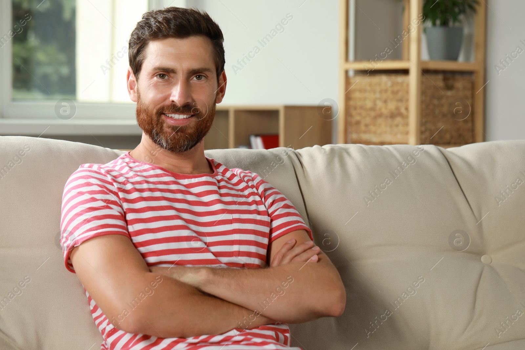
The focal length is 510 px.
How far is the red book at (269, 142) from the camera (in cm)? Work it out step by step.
Opposite edges: (260, 136), (279, 136)
Real size ≈ 11.4 cm
Size in the image = 279 - 260 = 19 px
Distance from the camera = focal length * real size / size in the image = 510 * 11.4 / 19 = 306.0 cm
